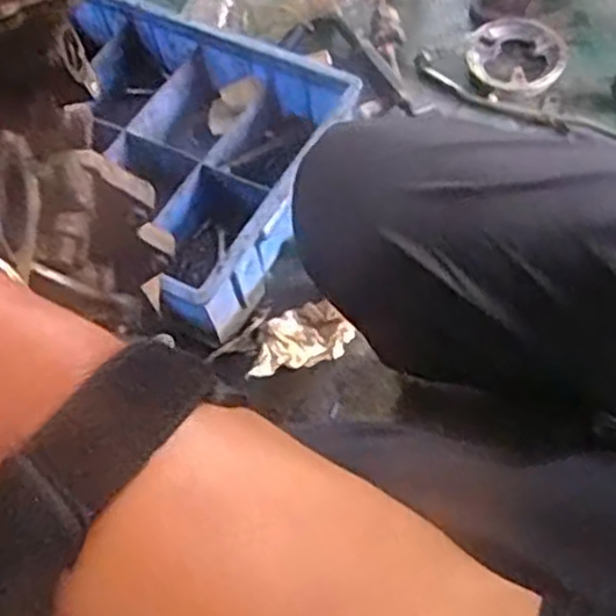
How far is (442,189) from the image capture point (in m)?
0.392

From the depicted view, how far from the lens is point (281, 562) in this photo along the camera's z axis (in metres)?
0.151

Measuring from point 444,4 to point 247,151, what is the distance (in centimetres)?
37.0

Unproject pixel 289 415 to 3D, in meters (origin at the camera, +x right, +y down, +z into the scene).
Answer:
(-0.016, 0.103, 0.743)

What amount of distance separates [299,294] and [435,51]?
387 mm

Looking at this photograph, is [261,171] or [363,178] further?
[261,171]

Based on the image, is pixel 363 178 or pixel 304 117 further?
pixel 304 117

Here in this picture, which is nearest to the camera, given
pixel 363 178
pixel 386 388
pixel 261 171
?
pixel 363 178

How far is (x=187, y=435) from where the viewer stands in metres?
0.168

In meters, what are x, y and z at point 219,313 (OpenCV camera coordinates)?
(-0.089, 0.007, 0.827)

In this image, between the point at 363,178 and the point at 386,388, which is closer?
the point at 363,178

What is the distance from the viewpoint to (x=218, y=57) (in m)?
0.922

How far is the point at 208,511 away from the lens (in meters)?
0.155

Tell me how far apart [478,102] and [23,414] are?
85.0 cm

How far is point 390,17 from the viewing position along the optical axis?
0.981 metres

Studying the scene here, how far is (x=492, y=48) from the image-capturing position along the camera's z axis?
0.971 meters

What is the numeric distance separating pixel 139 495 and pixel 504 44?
3.059ft

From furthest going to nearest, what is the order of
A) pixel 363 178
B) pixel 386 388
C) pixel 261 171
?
pixel 261 171, pixel 386 388, pixel 363 178

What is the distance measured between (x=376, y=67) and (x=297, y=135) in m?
0.172

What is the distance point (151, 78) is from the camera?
0.913 m

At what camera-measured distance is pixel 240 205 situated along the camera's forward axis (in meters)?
0.852

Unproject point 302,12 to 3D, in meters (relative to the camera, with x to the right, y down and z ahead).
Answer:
(-0.004, -0.365, 0.990)

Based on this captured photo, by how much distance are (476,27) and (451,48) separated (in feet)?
0.151
